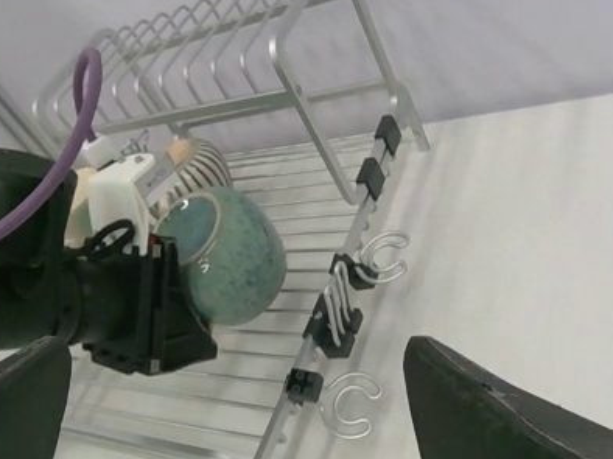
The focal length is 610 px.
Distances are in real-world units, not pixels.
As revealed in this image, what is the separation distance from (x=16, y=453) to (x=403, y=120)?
56.1 centimetres

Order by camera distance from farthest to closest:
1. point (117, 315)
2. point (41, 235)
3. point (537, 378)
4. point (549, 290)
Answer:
1. point (549, 290)
2. point (537, 378)
3. point (117, 315)
4. point (41, 235)

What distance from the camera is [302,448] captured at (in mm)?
472

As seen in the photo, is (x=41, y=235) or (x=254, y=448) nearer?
(x=41, y=235)

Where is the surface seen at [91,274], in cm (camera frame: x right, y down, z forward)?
(-14.0, 2.9, 38.5)

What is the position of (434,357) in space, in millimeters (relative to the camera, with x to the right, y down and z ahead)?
(27, 27, 131)

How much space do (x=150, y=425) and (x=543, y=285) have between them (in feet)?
1.203

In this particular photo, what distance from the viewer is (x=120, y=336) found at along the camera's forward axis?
41.1 cm

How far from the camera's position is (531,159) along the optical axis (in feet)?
1.967

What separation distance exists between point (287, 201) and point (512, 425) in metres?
0.633

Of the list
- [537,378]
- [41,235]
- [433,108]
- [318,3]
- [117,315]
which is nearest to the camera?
[41,235]

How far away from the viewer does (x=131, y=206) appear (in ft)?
1.293

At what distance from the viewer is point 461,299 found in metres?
0.515

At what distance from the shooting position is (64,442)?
23.07 inches

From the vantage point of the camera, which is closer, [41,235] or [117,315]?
[41,235]

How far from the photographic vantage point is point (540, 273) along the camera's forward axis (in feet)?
1.648

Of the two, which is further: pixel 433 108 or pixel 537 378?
pixel 433 108

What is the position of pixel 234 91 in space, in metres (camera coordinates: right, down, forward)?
(-0.088, -0.165, 0.736)

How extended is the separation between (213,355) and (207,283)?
0.067m

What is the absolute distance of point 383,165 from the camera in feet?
1.905

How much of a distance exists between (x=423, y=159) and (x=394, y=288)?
0.584ft

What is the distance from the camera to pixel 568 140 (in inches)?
23.53

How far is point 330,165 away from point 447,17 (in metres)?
0.230
